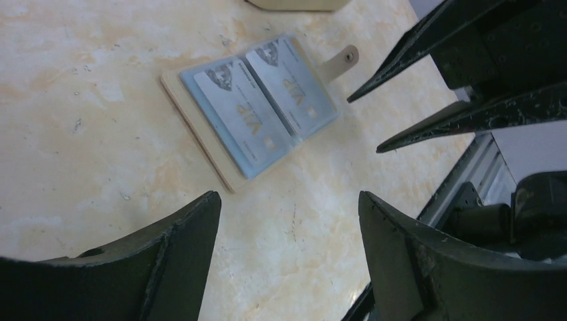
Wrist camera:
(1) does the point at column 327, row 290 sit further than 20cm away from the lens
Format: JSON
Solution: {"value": true}
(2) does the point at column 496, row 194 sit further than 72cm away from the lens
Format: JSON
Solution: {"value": false}
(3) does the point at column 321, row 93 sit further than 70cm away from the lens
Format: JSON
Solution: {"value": false}
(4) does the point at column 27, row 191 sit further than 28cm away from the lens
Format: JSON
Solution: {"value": false}
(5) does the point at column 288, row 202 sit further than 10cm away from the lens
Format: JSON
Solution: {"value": true}
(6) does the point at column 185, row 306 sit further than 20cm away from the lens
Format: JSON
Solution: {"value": false}
